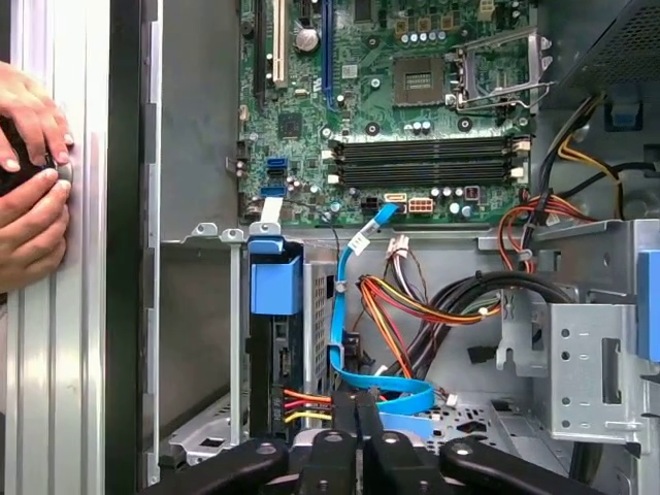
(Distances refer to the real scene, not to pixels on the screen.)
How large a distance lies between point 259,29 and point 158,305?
0.270 metres

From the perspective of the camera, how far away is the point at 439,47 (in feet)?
1.091

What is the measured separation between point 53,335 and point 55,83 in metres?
0.265

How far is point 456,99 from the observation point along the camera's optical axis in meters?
0.326

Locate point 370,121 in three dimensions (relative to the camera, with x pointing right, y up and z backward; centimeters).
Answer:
(3.4, 11.1, -34.3)

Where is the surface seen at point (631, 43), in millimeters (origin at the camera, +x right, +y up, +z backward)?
(171, 118, -228)

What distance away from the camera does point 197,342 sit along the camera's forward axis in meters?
0.298

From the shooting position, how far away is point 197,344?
29.7 centimetres

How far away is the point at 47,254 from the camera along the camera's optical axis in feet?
1.311

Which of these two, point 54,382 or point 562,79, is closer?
point 562,79

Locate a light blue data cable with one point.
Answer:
[421, 397]

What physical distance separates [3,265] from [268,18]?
0.336m

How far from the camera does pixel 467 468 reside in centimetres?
9.9

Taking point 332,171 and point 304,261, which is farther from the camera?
point 332,171

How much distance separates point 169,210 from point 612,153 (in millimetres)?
335

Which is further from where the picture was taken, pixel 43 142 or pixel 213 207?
pixel 43 142

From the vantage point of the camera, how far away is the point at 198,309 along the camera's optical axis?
0.303 m

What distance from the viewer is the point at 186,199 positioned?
0.944 ft
